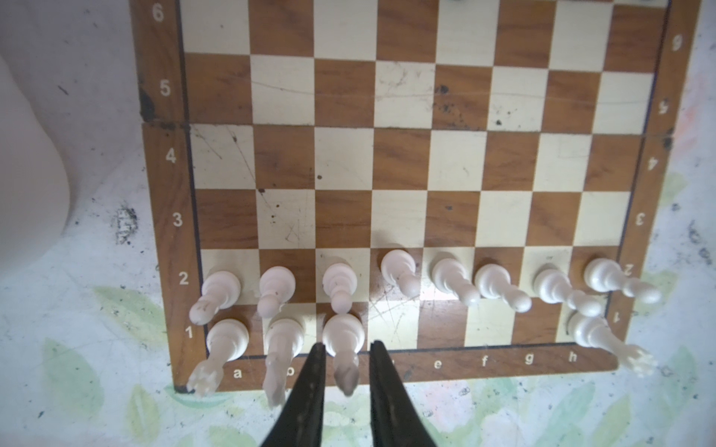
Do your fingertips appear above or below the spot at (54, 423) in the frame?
above
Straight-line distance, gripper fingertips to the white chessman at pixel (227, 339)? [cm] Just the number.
5.5
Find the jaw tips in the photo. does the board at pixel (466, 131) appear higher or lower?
higher
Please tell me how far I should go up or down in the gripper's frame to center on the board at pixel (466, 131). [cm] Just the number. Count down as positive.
-6.9
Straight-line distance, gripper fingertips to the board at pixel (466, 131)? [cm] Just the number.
10.2
